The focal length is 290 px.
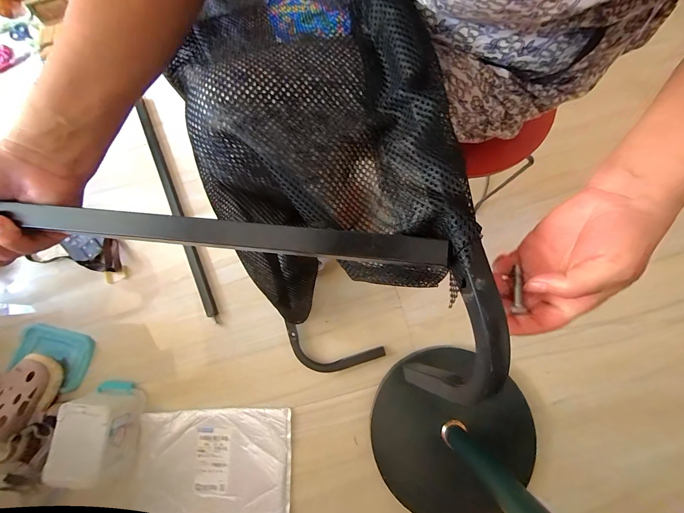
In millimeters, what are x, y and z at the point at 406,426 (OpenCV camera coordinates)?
(139, 366, 622)

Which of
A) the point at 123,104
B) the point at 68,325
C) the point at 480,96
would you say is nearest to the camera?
the point at 123,104

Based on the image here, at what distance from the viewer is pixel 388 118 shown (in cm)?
25.0

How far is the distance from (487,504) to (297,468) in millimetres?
381

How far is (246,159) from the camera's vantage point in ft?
0.838

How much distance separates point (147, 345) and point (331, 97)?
28.42 inches

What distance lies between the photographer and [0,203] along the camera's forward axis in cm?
23.7

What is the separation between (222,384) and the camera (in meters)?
0.677

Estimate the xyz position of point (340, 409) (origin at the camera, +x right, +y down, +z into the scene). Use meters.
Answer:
(-0.003, 0.339, 0.640)

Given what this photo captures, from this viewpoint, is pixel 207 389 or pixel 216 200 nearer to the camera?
pixel 216 200

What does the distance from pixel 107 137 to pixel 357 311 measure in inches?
22.19

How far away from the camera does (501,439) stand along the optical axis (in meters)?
0.576

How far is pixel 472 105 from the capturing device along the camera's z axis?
0.305 m

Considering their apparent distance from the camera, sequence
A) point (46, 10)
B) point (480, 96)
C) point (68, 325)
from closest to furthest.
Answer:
point (480, 96), point (68, 325), point (46, 10)

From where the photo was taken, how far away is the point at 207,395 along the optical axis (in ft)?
2.200

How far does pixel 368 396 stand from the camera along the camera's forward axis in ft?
2.115

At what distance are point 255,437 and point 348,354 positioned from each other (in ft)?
0.876

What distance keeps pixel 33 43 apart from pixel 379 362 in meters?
1.313

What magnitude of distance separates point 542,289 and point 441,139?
0.455 ft

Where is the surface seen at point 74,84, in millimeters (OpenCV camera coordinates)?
(-211, -136, 226)

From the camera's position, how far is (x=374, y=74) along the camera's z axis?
27.2cm

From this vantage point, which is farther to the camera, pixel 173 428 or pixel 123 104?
pixel 173 428

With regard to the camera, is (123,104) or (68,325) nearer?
(123,104)
